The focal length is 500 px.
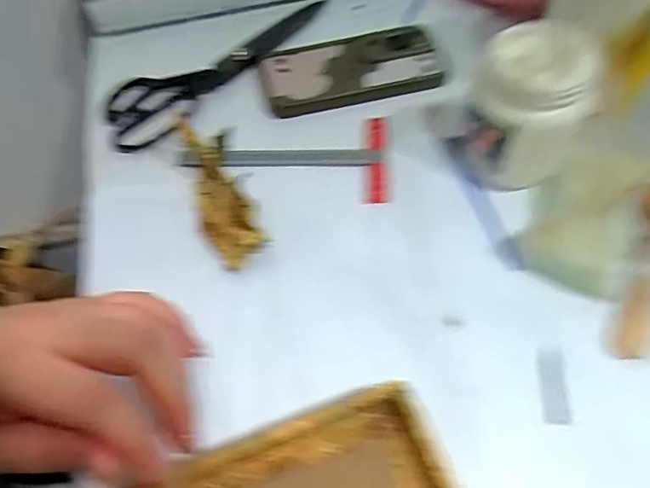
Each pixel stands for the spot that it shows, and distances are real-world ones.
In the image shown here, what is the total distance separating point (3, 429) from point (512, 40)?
1.155 ft

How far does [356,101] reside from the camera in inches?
16.91

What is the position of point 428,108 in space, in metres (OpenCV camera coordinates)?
(0.088, -0.116, 0.425)

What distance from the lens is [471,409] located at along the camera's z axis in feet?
0.973

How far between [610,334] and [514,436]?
0.289 ft

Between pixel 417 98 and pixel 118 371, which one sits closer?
pixel 118 371

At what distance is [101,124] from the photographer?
43.2 centimetres

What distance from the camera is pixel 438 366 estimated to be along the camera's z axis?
1.010ft

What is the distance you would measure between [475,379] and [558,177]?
0.159m

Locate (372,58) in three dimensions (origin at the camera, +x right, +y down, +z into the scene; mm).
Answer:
(43, -169, 452)

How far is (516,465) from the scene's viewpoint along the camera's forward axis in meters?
0.280

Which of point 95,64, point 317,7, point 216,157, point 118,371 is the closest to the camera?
point 118,371

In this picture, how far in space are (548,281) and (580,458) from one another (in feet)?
0.351

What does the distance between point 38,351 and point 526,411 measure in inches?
10.03

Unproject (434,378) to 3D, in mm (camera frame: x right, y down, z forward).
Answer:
(67, 83, 307)

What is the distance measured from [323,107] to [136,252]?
0.200 metres

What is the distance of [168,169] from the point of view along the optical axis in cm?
41.1

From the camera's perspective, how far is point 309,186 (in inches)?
15.46

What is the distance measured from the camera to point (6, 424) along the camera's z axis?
0.203m

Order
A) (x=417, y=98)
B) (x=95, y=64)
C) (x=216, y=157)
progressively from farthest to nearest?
(x=95, y=64)
(x=417, y=98)
(x=216, y=157)

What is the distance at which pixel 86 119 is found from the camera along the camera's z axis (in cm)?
42.5

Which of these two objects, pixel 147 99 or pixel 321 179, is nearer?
pixel 321 179

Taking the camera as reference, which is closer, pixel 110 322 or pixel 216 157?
pixel 110 322
